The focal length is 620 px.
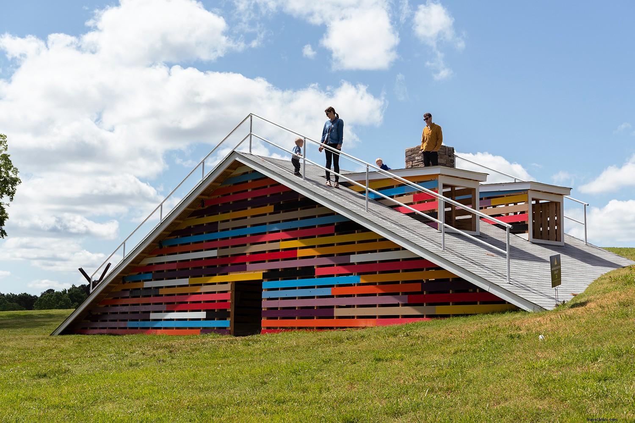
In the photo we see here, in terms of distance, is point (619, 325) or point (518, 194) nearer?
point (619, 325)

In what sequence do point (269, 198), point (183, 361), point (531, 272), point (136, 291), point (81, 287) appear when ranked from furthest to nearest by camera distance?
1. point (81, 287)
2. point (136, 291)
3. point (269, 198)
4. point (531, 272)
5. point (183, 361)

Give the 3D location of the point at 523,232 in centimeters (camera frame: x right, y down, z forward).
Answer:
(652, 66, 1970)

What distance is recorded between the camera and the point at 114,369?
37.7 ft

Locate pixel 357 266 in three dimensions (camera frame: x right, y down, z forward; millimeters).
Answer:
(988, 1379, 15508)

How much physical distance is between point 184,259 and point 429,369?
1380 cm

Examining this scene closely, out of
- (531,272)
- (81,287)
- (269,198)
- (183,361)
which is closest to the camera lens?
(183,361)

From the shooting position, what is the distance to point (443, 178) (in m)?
17.1

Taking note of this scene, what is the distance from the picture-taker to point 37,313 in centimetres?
4119

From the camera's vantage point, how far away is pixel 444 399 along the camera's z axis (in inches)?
286

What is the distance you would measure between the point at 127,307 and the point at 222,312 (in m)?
5.29

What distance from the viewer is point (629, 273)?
44.1 ft

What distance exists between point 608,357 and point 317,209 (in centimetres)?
1005

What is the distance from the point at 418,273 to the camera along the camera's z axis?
14.3 metres

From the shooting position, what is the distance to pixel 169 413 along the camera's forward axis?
305 inches

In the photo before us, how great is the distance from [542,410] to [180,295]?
16.2 meters

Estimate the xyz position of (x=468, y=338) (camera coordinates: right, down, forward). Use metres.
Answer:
(2.48, 2.09, 10.20)

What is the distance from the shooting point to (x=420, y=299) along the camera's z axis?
1424cm

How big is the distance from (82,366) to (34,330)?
1686 centimetres

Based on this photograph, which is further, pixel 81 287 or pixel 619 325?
pixel 81 287

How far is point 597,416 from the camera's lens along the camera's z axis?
6.02 m

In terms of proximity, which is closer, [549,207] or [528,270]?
[528,270]

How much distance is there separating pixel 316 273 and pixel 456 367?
8194mm
